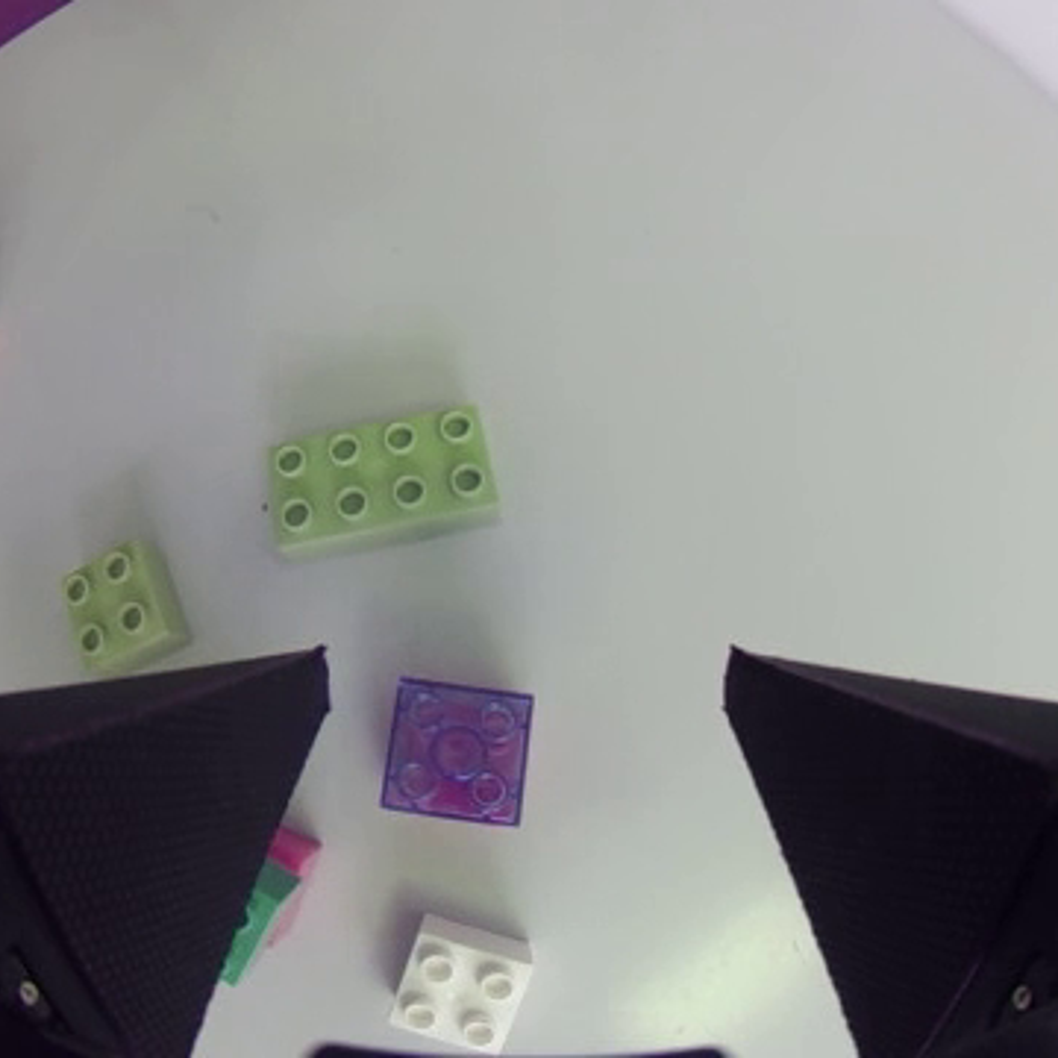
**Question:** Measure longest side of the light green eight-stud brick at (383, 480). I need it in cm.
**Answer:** It comes to about 6.4 centimeters.

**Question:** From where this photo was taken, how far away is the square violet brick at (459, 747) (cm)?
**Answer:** Roughly 14.0 centimeters from the viewpoint.

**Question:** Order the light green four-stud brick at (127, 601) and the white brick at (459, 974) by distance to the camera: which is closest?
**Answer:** That would be the white brick.

